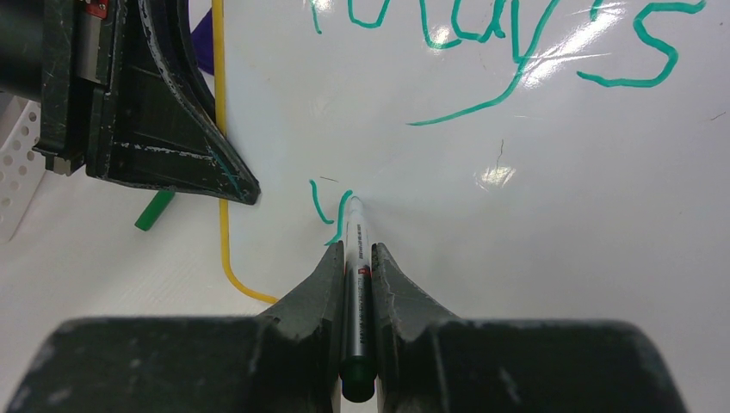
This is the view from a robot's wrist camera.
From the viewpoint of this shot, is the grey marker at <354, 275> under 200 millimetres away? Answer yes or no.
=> Yes
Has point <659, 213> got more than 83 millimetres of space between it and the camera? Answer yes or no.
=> Yes
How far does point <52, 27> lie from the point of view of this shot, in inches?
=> Approximately 6.0 inches
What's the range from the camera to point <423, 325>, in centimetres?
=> Approximately 7.2 centimetres
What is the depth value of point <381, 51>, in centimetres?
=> Approximately 18.2 centimetres
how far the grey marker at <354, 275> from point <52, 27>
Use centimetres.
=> Approximately 16.0 centimetres
